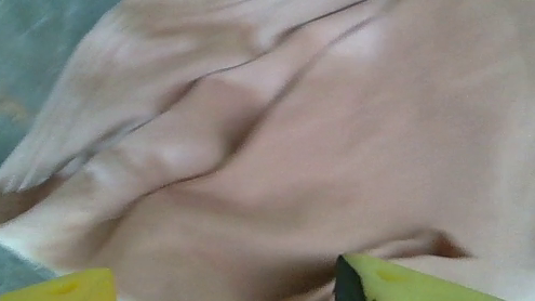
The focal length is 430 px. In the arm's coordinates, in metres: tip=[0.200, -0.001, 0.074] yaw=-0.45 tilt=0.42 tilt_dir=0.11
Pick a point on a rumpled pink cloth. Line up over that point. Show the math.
Rumpled pink cloth: at (310, 99)
Going straight down, the gripper lands at: (159, 174)
Gap right in the image ~ 0.062 m
Gap up in the image ~ 0.023 m
Image right, in the arm's axes = (cos(yaw), sin(yaw)) = (cos(-0.45), sin(-0.45)) = (0.900, -0.435)
Image up, in the arm's axes = (-sin(yaw), cos(yaw)) = (0.435, 0.900)
Move = gap right * image right + gap up * image up = 0.062 * (0.900, -0.435) + 0.023 * (0.435, 0.900) = (0.066, -0.006) m
Goal = tip + move = (0.200, -0.001) + (0.066, -0.006) = (0.266, -0.007) m
Length of the move = sqrt(0.066**2 + (-0.006)**2) = 0.066 m
Lined up before the move (within 0.02 m)? 0.066 >= 0.02, so no
